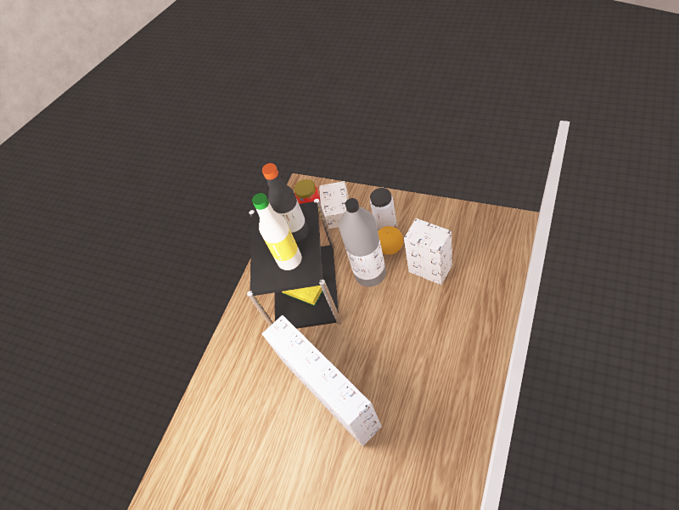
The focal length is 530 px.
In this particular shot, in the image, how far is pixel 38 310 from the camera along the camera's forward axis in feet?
8.417

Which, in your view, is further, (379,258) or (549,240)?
(549,240)

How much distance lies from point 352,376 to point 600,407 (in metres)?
1.094

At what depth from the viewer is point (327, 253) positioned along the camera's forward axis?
147.9 centimetres

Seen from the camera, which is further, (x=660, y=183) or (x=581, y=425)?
(x=660, y=183)

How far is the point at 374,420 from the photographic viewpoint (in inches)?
44.99

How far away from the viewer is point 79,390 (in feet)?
7.511

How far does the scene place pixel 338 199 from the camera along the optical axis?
1.512 metres

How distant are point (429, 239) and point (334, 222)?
1.141 feet

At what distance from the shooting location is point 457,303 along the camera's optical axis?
1341 mm

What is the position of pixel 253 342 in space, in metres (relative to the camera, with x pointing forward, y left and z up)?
(1.390, 0.228, -0.230)

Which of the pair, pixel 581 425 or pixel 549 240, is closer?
pixel 581 425

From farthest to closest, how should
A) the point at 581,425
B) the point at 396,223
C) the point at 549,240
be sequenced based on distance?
the point at 549,240 > the point at 581,425 > the point at 396,223

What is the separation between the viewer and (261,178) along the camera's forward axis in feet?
9.051

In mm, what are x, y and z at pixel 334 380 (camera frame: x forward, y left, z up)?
(1094, 10, -261)

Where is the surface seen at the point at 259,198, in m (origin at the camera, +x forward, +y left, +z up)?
(1.053, 0.161, 0.113)

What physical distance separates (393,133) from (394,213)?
1423mm

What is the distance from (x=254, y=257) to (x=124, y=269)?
159.4 centimetres

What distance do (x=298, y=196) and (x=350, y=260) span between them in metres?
0.285

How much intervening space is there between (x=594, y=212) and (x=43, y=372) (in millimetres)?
2550

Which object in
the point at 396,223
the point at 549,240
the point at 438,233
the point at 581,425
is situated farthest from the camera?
the point at 549,240

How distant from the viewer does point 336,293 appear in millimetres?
1411

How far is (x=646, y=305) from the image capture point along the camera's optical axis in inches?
79.97
